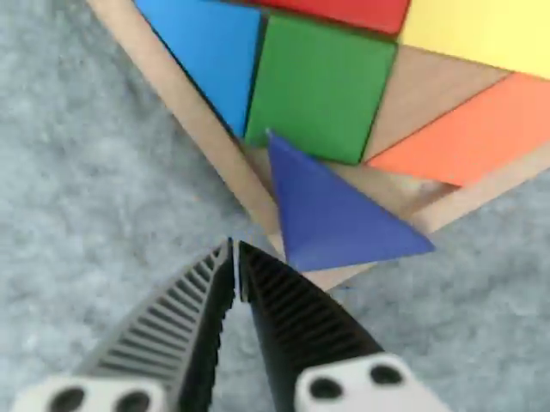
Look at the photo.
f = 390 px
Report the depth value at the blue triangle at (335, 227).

11.3 centimeters

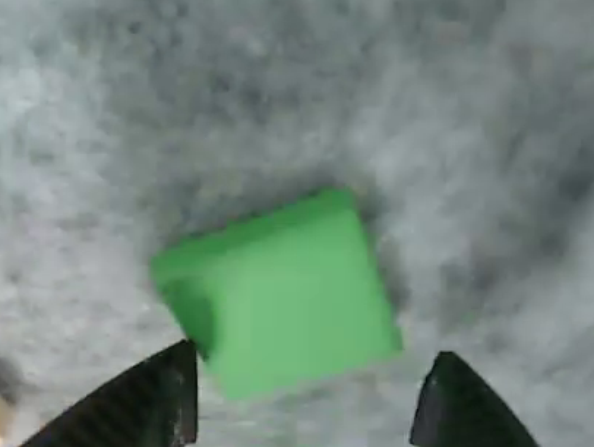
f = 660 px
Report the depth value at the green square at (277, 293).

11.6 centimeters

